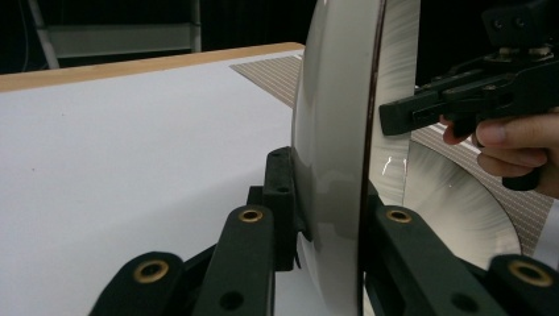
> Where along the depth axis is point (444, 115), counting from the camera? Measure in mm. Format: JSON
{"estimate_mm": 208}
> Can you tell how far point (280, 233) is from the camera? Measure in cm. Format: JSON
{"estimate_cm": 8.0}
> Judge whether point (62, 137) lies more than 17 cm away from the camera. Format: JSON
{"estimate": true}
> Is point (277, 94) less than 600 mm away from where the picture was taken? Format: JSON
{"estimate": true}
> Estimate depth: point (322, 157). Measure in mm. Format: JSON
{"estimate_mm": 71}
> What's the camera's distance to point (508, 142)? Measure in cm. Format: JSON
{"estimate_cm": 19.8}
